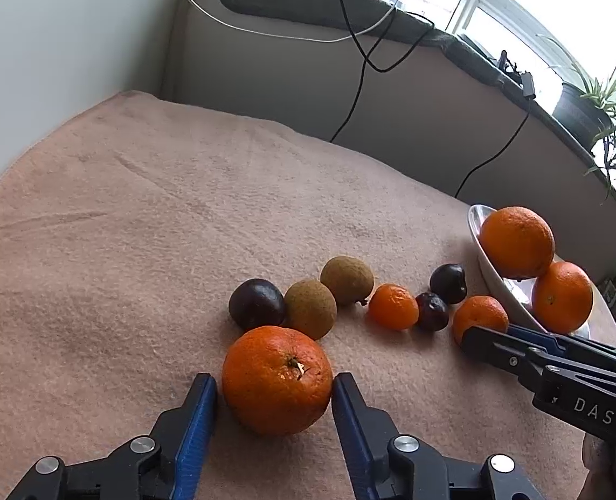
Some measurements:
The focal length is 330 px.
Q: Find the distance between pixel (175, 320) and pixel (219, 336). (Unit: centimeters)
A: 2.0 centimetres
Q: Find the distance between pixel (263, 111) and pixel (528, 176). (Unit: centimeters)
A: 47.9 centimetres
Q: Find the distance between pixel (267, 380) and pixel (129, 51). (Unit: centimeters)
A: 35.9 centimetres
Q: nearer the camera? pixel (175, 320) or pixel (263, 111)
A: Pixel (175, 320)
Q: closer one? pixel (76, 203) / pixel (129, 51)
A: Pixel (76, 203)
